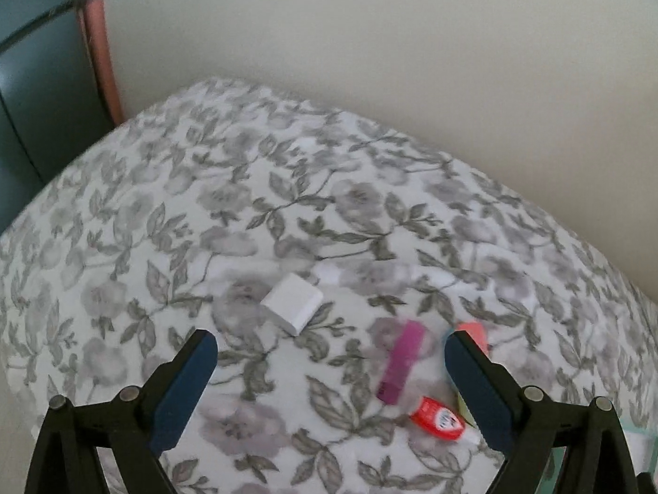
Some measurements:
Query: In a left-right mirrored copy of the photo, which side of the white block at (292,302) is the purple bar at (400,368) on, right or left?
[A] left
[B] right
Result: A
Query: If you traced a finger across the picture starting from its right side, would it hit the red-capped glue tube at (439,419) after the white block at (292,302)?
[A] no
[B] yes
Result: A
